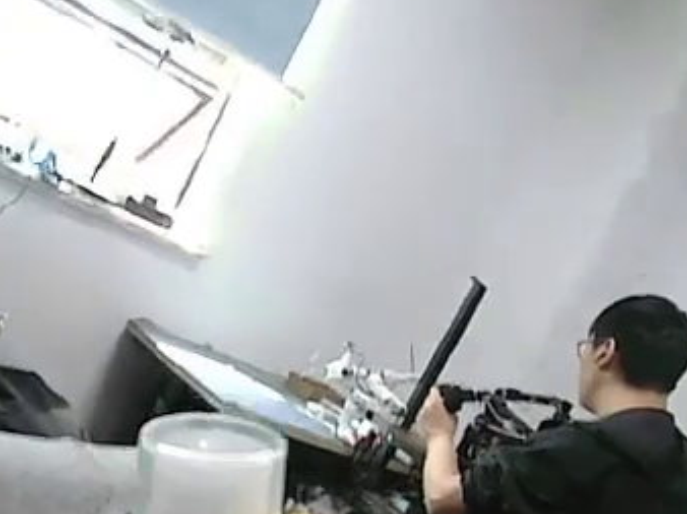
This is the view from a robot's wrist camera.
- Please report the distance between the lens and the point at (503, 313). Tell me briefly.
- The point at (503, 313) sits 338.0 cm from the camera.
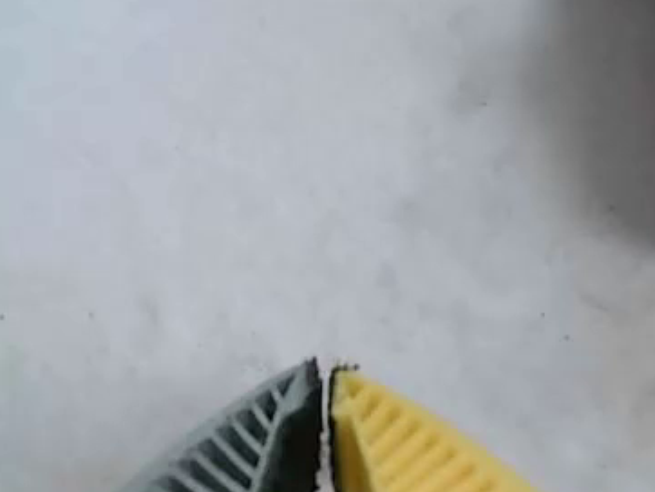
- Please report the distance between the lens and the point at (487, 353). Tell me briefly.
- The point at (487, 353) sits 20.3 cm from the camera.
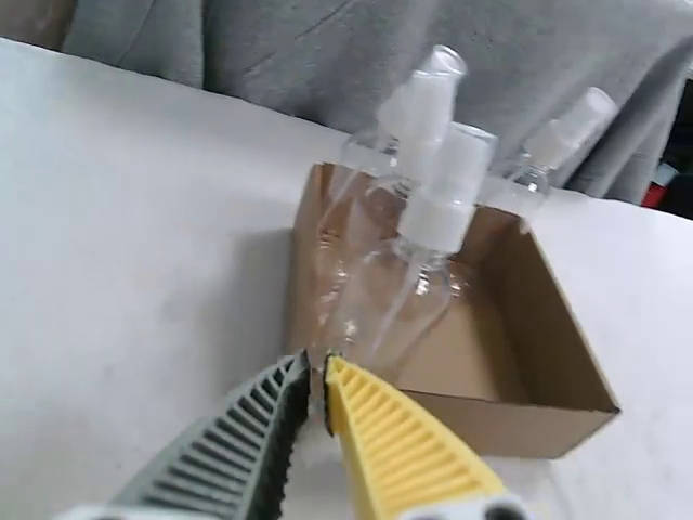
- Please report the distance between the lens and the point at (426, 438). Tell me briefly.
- The point at (426, 438) sits 9.7 cm from the camera.
